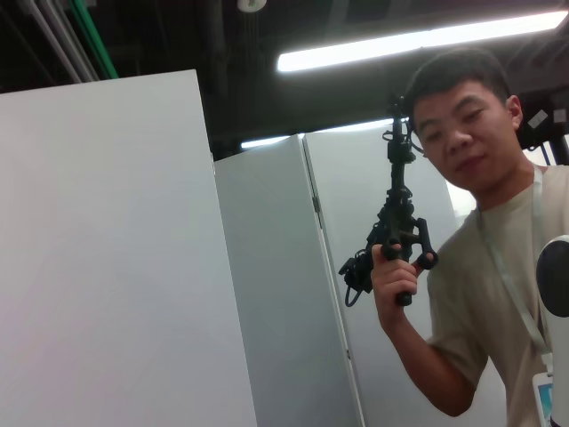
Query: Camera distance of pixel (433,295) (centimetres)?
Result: 99.7cm
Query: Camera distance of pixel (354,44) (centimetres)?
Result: 398.9cm
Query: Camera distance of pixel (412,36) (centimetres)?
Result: 400.2cm
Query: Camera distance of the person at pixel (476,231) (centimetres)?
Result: 93.8cm
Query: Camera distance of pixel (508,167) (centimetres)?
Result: 87.3cm
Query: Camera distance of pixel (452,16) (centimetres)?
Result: 473.1cm
